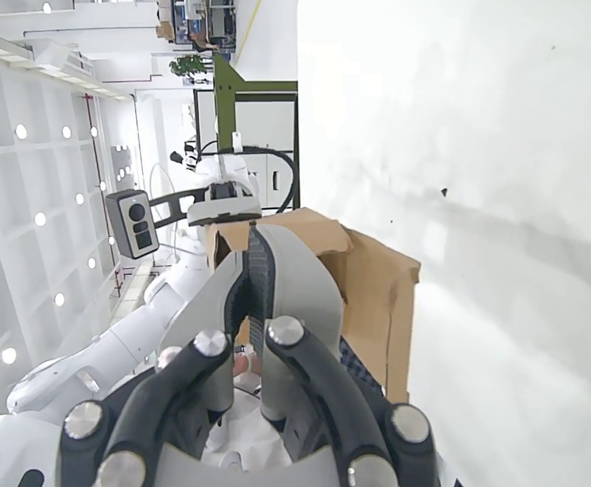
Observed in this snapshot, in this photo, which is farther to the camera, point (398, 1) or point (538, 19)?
point (398, 1)

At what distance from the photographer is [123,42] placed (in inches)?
172.27

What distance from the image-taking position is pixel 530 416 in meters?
0.243

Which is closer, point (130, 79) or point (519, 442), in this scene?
point (519, 442)

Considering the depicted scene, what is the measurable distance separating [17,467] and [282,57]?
3.020 metres

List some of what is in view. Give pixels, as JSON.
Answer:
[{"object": "carton", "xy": [376, 293]}]

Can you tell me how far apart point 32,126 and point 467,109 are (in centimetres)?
646.0

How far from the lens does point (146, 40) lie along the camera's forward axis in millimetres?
4416

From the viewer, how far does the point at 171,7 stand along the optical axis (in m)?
4.177

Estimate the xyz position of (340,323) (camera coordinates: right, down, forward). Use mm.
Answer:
(13, 23, 98)

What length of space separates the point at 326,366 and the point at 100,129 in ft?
25.255

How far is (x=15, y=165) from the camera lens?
14.314 feet

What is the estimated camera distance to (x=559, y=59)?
0.646 ft

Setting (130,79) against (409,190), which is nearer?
(409,190)

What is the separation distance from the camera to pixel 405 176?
0.371 metres

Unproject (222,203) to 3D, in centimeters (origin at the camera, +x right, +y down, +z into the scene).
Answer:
(-6.5, -3.7, 29.1)

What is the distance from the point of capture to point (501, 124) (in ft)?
0.807

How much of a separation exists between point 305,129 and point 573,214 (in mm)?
555
